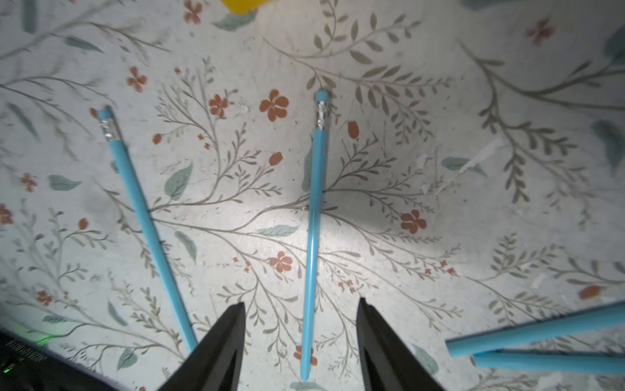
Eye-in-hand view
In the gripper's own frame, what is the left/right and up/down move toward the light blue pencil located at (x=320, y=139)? right 0.009 m / up 0.057 m
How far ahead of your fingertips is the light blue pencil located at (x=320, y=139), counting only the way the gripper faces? 0.062 m
